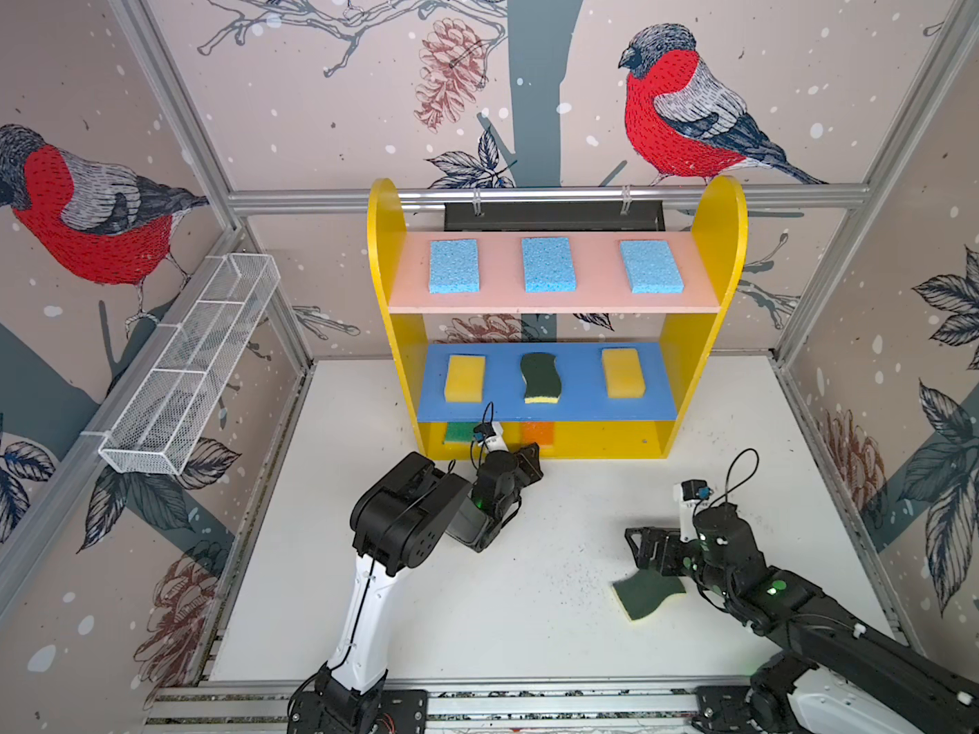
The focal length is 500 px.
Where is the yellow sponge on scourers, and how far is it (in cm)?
(624, 375), 97.7 cm
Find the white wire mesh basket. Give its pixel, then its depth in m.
(222, 307), 0.890 m
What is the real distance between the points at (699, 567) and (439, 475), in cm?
38.7
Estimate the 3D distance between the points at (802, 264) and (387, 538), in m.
1.019
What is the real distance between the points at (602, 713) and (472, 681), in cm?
20.3
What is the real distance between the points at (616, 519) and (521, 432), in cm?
26.2
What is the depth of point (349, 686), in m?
0.635
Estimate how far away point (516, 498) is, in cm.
91.6
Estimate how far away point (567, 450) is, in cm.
104.0
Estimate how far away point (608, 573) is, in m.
0.891
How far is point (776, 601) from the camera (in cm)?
60.0
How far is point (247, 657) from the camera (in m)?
0.811
